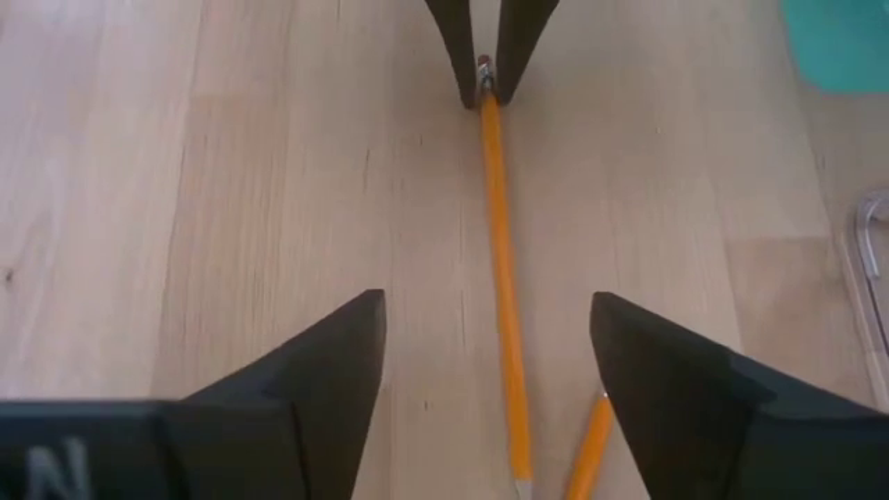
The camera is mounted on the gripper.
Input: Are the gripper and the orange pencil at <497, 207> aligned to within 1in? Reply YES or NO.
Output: YES
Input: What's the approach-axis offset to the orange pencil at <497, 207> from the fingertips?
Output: 3.5in
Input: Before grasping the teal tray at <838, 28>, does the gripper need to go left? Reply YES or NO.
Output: NO
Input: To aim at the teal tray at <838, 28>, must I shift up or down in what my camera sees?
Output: Up
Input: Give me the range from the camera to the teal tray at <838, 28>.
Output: 7.7in
